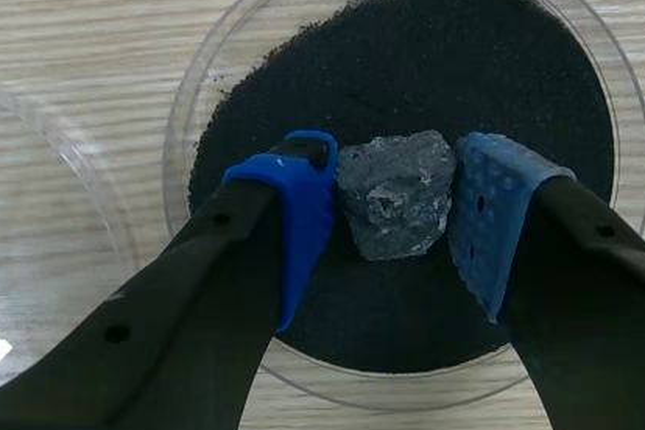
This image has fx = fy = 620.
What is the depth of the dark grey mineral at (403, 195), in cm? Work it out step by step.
True span ≈ 2.3 cm
Endpoints: (341, 204), (449, 189)
Span in pixels = √((449 - 341)² + (204 - 189)²) = 109 px
Distance from the camera = focal length · true span / span in pixels = 620 · 2.3 / 109 = 13.1 cm
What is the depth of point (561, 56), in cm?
12.4
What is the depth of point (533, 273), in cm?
10.8
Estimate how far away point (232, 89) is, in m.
0.126
